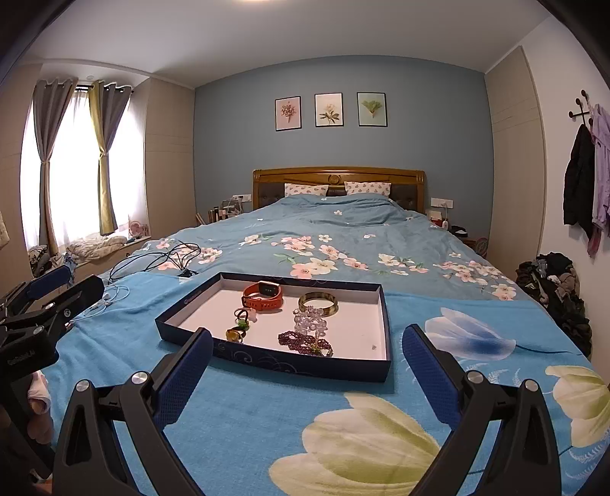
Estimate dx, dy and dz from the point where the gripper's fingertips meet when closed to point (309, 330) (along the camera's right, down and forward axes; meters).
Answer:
(0.003, 0.053, 0.176)

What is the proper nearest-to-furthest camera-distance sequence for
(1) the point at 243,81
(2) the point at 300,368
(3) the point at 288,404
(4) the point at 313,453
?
(4) the point at 313,453 < (3) the point at 288,404 < (2) the point at 300,368 < (1) the point at 243,81

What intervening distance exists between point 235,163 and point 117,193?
1.455 m

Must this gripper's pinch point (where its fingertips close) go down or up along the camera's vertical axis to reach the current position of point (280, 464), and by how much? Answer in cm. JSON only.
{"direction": "down", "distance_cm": 11.8}

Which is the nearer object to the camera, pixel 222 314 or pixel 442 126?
pixel 222 314

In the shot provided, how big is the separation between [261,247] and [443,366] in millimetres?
770

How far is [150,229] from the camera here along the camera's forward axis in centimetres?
214.8

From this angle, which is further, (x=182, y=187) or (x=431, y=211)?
(x=182, y=187)

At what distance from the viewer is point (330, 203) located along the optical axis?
1989 millimetres

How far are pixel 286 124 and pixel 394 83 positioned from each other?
127.2 centimetres

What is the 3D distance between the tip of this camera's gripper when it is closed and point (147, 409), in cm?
9.5

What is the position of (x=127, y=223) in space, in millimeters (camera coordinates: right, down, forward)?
(-2072, -469, 2101)

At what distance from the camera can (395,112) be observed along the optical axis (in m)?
1.891

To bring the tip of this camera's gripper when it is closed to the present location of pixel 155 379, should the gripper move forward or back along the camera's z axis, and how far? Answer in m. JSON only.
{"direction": "back", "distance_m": 0.066}

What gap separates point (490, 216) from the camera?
76.54 inches

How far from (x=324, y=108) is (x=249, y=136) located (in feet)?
2.997

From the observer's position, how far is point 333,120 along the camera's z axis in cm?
209.0

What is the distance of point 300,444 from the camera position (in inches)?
5.96

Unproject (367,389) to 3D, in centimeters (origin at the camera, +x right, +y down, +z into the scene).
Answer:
(6.2, 12.7, 20.7)

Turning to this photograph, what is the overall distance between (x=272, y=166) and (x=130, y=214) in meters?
1.778

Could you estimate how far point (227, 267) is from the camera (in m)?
0.677

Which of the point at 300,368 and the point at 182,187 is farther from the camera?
the point at 182,187

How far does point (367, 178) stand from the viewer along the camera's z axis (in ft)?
6.982

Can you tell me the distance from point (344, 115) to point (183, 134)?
1969 millimetres

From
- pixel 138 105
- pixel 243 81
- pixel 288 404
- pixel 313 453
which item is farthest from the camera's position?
pixel 243 81

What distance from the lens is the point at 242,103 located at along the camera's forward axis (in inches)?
87.84

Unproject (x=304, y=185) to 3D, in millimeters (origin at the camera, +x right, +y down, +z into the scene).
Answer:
(-14, -767, 2200)
